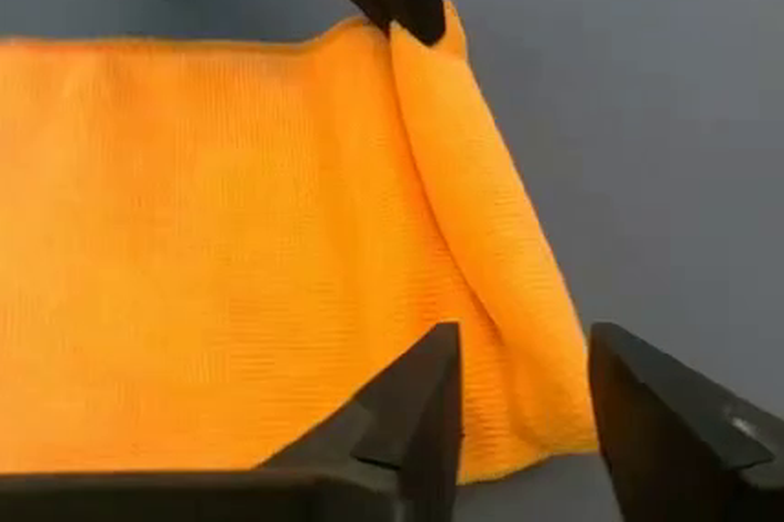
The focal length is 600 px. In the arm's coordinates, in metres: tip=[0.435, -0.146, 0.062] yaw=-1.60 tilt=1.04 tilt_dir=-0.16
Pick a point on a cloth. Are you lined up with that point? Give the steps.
Cloth: pixel (154, 228)
Where the gripper would land if lowered straight down: (471, 444)
Offset right in the image ~ -0.088 m
Offset up in the image ~ 0.048 m
Image right, in the arm's axes = (cos(yaw), sin(yaw)) = (cos(-1.60), sin(-1.60)) = (-0.029, -1.000)
Image up, in the arm's axes = (-sin(yaw), cos(yaw)) = (1.000, -0.029)
Move = offset right * image right + offset up * image up = -0.088 * (-0.029, -1.000) + 0.048 * (1.000, -0.029) = (0.051, 0.087) m
Goal = tip + move = (0.435, -0.146) + (0.051, 0.087) = (0.486, -0.059) m
Distance to move = sqrt(0.051**2 + 0.087**2) = 0.101 m
Lined up (within 0.02 m)? 0.101 >= 0.02, so no
